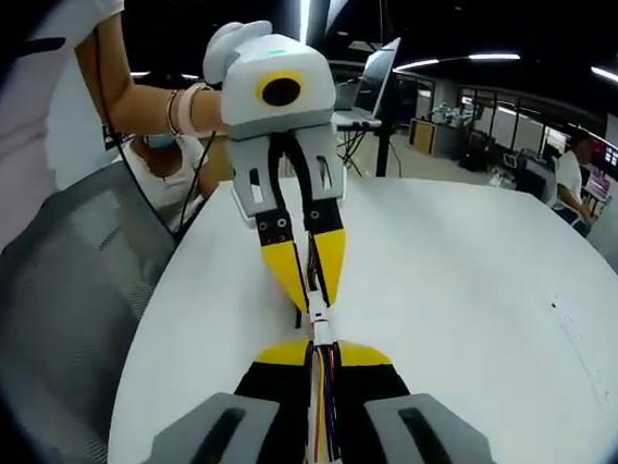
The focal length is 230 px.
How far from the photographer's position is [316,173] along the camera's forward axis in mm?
157

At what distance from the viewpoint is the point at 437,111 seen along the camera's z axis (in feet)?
13.856

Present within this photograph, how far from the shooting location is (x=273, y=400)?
5.7cm

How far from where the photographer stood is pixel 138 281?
25.2 centimetres

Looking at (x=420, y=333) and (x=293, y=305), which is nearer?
(x=420, y=333)

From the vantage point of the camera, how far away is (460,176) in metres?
3.136

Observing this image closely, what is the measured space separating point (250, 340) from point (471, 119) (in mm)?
5624

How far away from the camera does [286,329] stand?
21.8 centimetres

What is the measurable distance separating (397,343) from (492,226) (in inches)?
15.58

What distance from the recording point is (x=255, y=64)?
0.333 feet

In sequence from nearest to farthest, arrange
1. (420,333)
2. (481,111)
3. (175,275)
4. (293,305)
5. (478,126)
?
(420,333), (293,305), (175,275), (481,111), (478,126)

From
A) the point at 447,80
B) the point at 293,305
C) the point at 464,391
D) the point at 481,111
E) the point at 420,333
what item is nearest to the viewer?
the point at 464,391

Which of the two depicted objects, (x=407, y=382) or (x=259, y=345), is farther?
(x=259, y=345)

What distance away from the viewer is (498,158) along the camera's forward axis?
343.2 centimetres

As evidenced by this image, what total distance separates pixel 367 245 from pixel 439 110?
5630 millimetres

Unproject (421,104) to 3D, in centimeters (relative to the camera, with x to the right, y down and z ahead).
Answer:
(281.8, -330.1, 468.9)

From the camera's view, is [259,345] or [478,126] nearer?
[259,345]

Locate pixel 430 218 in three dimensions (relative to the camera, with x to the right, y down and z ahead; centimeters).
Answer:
(24.0, -2.9, 41.1)

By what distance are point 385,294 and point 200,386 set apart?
0.223 meters

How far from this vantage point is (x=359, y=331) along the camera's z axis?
0.700 ft

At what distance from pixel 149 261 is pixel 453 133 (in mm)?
5343

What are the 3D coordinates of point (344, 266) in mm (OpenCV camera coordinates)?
(47, 45, 299)

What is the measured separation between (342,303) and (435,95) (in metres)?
6.465
